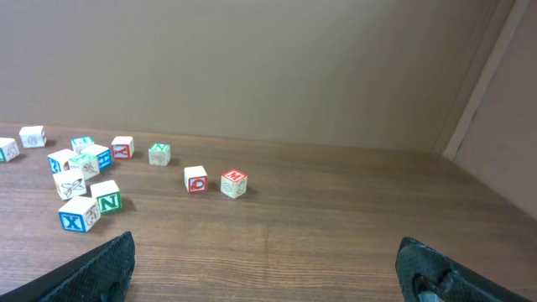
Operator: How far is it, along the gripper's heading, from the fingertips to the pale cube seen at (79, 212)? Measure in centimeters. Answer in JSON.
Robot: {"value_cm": 18.5}
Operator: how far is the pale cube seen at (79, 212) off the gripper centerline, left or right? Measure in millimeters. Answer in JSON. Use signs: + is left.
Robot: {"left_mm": 221}
